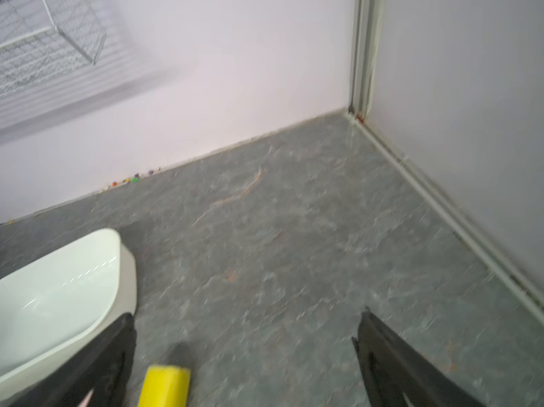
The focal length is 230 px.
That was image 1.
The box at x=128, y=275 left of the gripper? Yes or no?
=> Yes
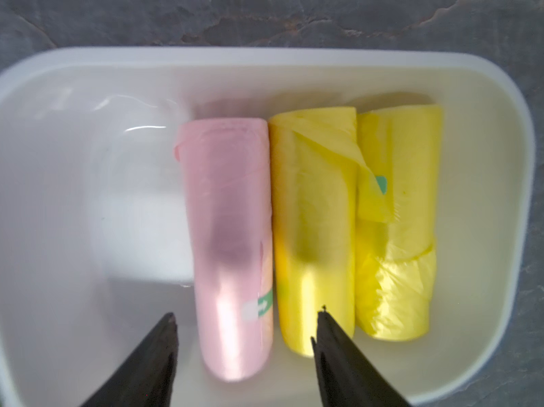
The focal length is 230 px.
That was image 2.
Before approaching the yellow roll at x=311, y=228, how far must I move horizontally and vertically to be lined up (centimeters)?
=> 3.5 to the right; 2.3 up
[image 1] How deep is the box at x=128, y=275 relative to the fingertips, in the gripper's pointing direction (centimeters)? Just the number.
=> 19.6
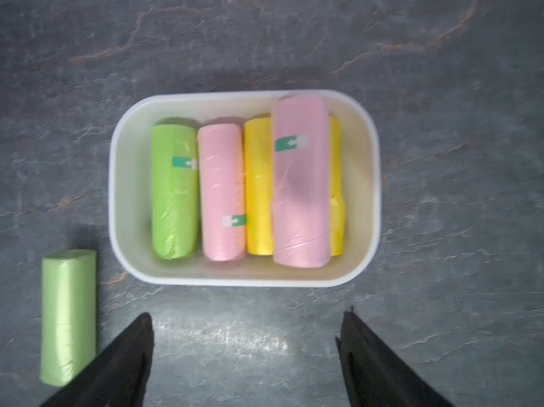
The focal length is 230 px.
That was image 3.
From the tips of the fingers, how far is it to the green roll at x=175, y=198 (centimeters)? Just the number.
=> 15.9
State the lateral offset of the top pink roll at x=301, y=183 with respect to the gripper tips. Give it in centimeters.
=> 4.5 to the right
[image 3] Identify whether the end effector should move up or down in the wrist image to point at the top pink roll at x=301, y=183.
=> up
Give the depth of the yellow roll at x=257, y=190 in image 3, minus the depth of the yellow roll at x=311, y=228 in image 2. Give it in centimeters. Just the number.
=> 10.6
